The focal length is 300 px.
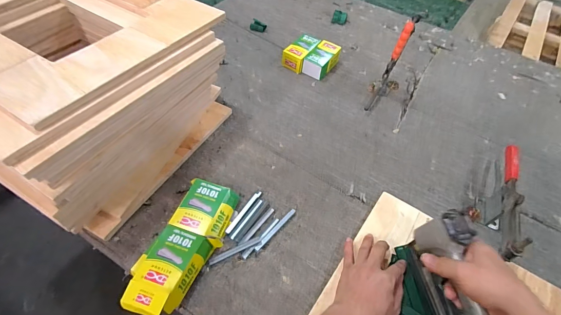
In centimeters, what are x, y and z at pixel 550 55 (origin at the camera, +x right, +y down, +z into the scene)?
(165.1, -62.2, 182.4)

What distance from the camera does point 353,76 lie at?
2.957ft

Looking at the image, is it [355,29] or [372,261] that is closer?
[372,261]

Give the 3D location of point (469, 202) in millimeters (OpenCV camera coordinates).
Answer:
(417, 100, 659)

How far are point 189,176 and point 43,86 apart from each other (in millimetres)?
297

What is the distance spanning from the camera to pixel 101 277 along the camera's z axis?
100.4 cm

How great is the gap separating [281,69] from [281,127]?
0.734 ft

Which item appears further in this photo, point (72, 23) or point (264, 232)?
point (72, 23)

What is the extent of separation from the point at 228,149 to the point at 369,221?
35.2 cm

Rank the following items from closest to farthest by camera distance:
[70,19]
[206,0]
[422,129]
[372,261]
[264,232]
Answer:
[372,261], [264,232], [70,19], [422,129], [206,0]

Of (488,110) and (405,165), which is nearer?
(405,165)

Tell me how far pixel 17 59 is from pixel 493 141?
1009 mm

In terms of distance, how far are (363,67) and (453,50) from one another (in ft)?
1.149

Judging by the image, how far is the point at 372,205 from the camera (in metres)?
0.638

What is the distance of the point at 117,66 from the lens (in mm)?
487

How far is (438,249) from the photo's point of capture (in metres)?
0.467

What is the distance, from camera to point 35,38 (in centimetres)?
61.5

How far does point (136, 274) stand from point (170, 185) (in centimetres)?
19.9

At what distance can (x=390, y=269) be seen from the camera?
50.2cm

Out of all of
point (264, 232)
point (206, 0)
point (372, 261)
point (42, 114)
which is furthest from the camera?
point (206, 0)

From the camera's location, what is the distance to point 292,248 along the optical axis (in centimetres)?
57.5

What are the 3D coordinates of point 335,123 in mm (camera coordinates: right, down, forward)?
(145, -87, 781)

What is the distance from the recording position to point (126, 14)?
59.0 centimetres
